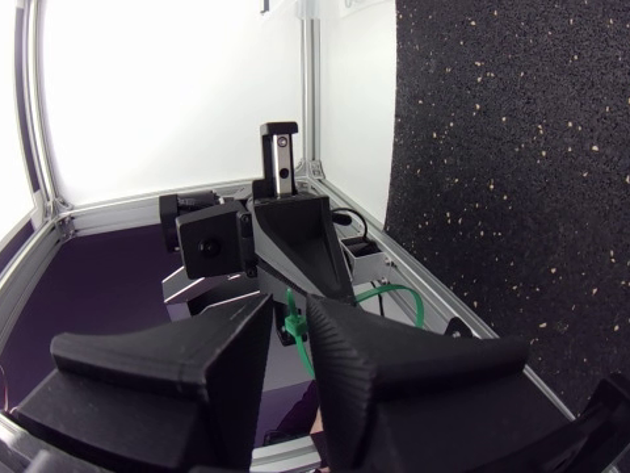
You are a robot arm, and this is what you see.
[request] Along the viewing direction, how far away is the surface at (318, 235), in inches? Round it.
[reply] 7in
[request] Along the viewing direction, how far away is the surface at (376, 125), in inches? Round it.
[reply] 20in
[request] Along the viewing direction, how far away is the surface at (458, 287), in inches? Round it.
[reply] 14in
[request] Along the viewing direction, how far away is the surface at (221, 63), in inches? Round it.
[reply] 25in
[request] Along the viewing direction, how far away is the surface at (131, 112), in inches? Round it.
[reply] 23in
